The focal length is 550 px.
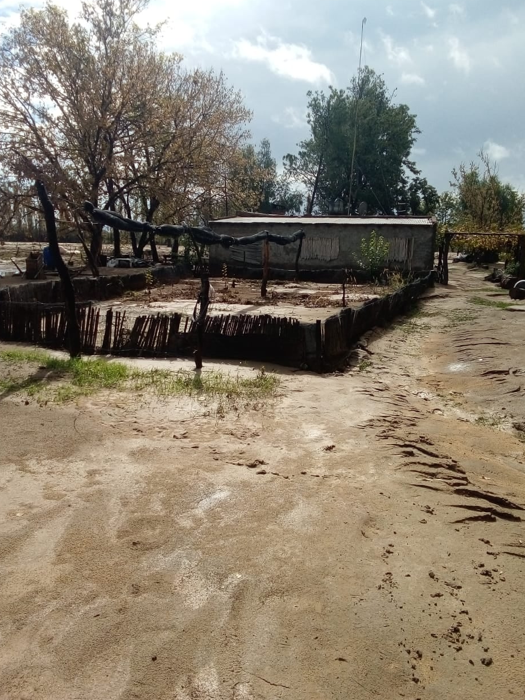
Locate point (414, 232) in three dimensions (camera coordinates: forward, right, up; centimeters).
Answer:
(2251, 628, 485)

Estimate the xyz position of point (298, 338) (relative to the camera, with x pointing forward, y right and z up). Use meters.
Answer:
(8.42, 0.56, 0.18)

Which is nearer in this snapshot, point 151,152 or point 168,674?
point 168,674

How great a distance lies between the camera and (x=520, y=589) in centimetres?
323

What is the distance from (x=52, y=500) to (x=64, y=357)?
474 centimetres

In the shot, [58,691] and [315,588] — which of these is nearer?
[58,691]

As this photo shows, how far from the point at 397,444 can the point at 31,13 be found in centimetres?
2356

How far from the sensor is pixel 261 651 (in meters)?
2.64

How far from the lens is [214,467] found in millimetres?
4618

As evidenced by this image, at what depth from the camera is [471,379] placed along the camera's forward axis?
8500 millimetres

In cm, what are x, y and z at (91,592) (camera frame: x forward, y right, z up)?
(300, -93, -132)

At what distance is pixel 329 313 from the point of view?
533 inches

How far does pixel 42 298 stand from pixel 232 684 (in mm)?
11483

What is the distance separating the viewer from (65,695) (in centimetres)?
236

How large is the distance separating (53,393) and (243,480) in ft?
10.4

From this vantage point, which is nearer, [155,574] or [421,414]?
[155,574]

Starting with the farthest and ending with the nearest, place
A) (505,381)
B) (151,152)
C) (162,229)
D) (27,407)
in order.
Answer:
1. (151,152)
2. (162,229)
3. (505,381)
4. (27,407)

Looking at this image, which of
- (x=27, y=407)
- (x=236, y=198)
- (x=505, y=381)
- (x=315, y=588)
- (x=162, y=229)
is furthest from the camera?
(x=236, y=198)

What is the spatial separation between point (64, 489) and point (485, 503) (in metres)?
3.27

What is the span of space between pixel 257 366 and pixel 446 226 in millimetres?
25173

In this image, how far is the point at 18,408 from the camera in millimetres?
5968

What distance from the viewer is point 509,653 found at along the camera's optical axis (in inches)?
107

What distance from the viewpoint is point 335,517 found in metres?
3.91
